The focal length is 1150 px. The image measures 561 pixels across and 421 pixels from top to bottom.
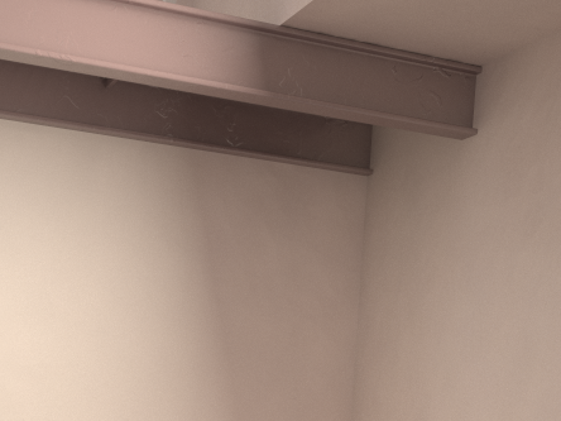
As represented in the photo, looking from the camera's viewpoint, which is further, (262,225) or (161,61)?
(262,225)

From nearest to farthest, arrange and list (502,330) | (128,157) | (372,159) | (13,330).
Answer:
(502,330) < (13,330) < (128,157) < (372,159)

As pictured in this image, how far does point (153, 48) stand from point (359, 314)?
54.7 inches

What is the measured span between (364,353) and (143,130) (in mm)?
1109

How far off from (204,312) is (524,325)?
123cm

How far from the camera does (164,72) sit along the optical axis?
11.0 ft

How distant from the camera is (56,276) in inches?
153

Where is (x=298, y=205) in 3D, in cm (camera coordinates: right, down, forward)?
(7, -1, 428)

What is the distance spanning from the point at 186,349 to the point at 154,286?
0.80ft

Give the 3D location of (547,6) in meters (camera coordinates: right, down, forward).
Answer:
(0.71, -0.52, 3.27)

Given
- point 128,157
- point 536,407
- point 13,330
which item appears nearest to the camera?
point 536,407

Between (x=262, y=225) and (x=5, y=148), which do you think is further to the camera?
(x=262, y=225)

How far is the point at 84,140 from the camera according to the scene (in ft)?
13.1

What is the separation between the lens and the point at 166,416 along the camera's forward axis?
156 inches

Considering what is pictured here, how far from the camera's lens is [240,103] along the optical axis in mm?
4232

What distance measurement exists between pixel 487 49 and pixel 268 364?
51.4 inches

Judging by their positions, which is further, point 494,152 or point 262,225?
point 262,225

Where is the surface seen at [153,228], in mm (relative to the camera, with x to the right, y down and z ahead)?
(-439, 64, 4054)

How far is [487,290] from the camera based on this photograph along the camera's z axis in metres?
3.55

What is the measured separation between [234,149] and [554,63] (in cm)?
120

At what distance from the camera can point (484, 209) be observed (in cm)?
363

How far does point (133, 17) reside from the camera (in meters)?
3.38

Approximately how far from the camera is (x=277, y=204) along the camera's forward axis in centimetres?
425
